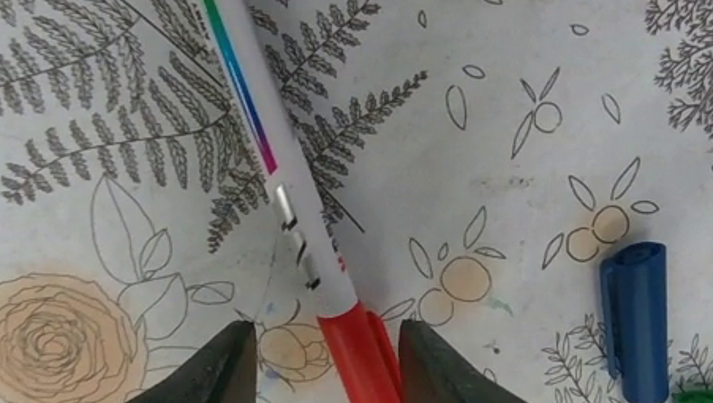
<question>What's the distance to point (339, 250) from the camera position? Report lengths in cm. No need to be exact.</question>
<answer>15 cm, roughly.</answer>
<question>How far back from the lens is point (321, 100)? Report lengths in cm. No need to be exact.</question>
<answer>It's 15 cm away.</answer>
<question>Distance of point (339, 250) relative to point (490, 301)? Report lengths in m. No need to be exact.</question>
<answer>About 0.04 m.</answer>
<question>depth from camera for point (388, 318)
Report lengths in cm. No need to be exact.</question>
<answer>Close to 16 cm.</answer>
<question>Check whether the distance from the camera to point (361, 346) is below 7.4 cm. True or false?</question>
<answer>false</answer>
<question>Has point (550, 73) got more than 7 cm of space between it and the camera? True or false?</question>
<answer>true</answer>
